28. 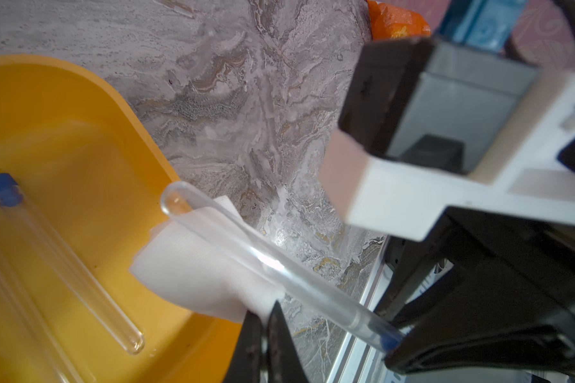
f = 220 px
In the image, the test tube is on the left.
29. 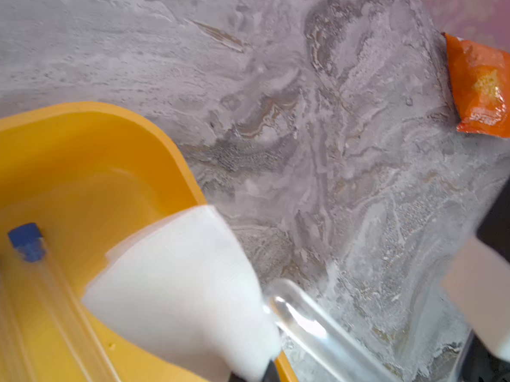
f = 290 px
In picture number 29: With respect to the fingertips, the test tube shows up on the left side of the frame.
